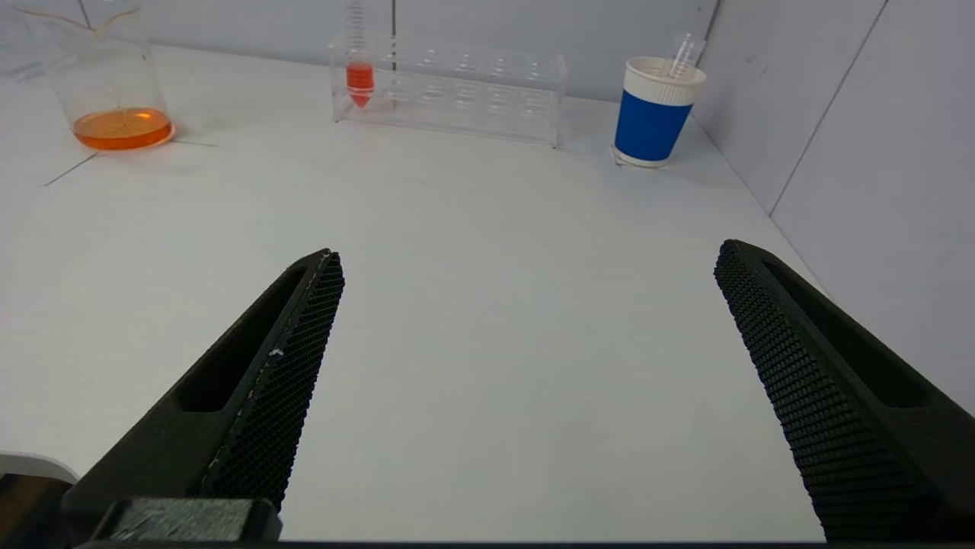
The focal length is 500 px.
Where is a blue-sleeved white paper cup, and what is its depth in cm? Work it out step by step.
Pixel: (658, 97)
Edge pixels: (639, 165), (664, 77)
Apparent size = √((664 - 639)² + (165 - 77)²) = 91 px
Real size ≈ 8.7 cm
Depth = focal length × real size / apparent size = 500 × 8.7 / 91 = 47.8 cm
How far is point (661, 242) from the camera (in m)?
0.400
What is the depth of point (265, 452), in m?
0.082
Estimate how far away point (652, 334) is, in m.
0.314
